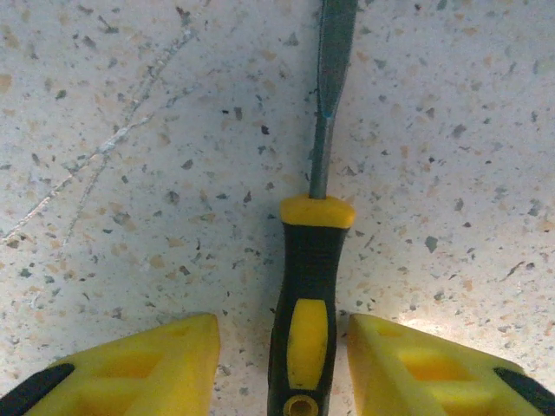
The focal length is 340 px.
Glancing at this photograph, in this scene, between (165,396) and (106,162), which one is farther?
(106,162)

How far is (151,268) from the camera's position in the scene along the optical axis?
0.087 metres

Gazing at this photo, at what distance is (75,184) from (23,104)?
0.021 metres

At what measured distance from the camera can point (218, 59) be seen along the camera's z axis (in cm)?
7.5

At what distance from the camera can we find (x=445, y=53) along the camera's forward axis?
75 millimetres

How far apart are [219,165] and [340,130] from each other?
3.0cm

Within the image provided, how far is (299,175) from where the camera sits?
0.268 feet

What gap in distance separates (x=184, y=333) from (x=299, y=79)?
6.4 centimetres

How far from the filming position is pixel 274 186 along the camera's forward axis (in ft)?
0.270

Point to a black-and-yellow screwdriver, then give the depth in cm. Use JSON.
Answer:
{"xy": [305, 286], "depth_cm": 8.0}

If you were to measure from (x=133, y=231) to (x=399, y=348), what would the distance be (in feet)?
0.222

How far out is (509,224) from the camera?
8.6cm

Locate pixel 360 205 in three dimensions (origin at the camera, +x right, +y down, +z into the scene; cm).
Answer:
(2.1, 0.0, 8.4)

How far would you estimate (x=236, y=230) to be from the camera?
8.5 centimetres

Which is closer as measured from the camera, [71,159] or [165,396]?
[165,396]

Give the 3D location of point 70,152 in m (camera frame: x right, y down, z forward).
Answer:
(-0.049, -0.013, 0.079)

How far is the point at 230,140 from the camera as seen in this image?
79mm

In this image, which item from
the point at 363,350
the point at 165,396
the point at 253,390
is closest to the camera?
the point at 165,396

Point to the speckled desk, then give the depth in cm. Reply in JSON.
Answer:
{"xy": [130, 173], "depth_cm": 8.1}
